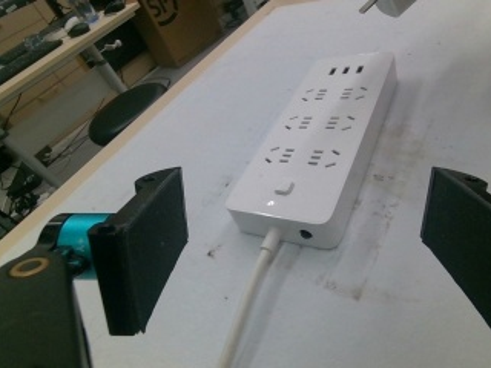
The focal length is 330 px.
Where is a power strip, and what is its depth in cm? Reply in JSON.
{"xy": [293, 195], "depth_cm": 23.4}
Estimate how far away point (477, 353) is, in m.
0.16
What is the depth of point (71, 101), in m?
1.90
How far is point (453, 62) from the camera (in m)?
0.34
